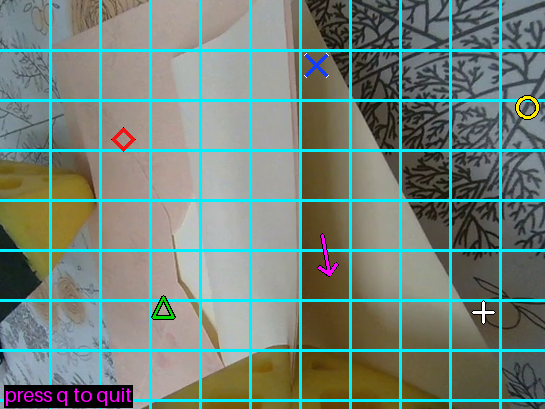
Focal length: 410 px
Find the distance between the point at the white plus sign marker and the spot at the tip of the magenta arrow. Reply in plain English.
As the crow flies, the point at the white plus sign marker to the spot at the tip of the magenta arrow is 1.3 inches.

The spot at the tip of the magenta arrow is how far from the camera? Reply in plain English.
The spot at the tip of the magenta arrow sits 3.5 inches from the camera.

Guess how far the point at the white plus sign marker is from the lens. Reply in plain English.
Along the camera's viewing axis, the point at the white plus sign marker is 3.1 inches out.

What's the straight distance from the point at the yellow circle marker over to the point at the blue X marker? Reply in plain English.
The point at the yellow circle marker and the point at the blue X marker sit about 1.6 inches from each other.

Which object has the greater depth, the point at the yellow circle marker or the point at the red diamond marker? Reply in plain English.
Of the point at the yellow circle marker and the point at the red diamond marker, the more distant from the viewpoint is the point at the red diamond marker.

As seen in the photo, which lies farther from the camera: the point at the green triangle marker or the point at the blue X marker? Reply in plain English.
From the camera's viewpoint, the farther of the point at the green triangle marker and the point at the blue X marker is the point at the green triangle marker.

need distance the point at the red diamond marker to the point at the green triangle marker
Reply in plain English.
The direct distance between the point at the red diamond marker and the point at the green triangle marker works out to 2.5 inches.

